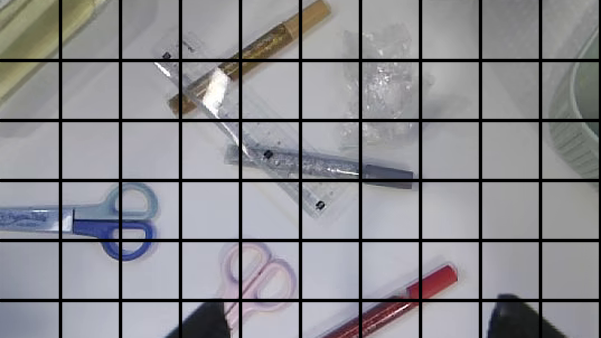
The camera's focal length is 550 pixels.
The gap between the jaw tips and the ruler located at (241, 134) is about 283 mm.
